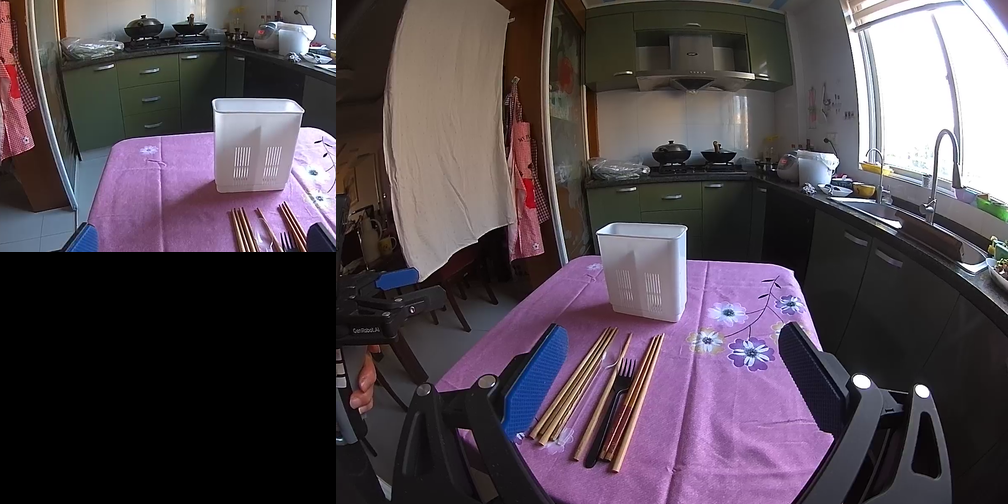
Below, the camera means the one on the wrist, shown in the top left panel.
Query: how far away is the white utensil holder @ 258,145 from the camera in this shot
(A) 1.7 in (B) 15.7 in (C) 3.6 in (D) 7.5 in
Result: B
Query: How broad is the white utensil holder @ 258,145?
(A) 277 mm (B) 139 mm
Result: B
